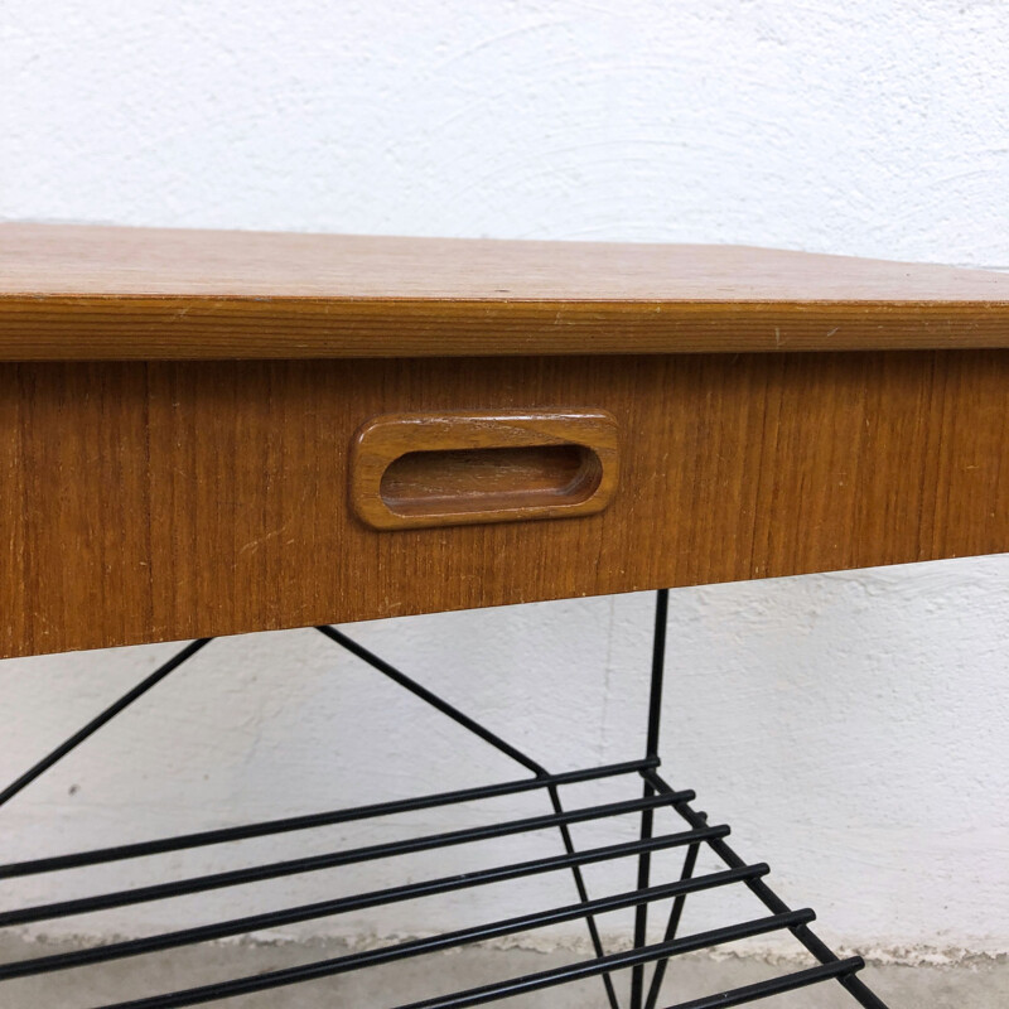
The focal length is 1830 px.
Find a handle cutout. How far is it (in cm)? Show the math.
Location: (482, 467)
Edge pixels: (351, 477), (616, 459)
Apparent size = sqrt((616 - 351)**2 + (477 - 459)**2) = 266 px
True size ~ 10.0 cm
Depth = focal length * true size / apparent size = 1830 * 10.0 / 266 = 68.8 cm
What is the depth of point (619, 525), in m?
0.71
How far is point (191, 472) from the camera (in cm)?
64.3
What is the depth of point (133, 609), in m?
0.65
